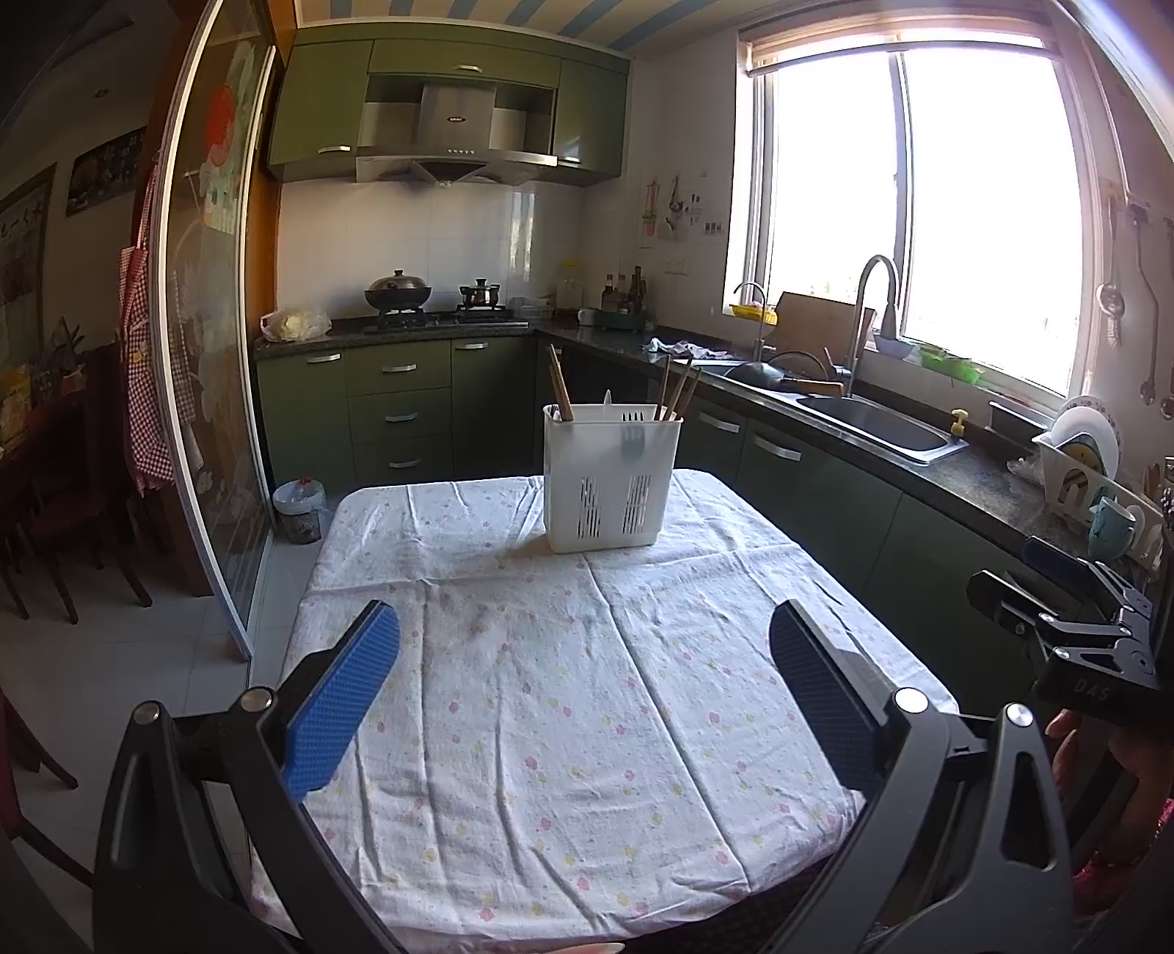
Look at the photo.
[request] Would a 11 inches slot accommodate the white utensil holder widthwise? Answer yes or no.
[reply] yes
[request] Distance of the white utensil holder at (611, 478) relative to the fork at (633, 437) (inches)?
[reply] 1.9 inches
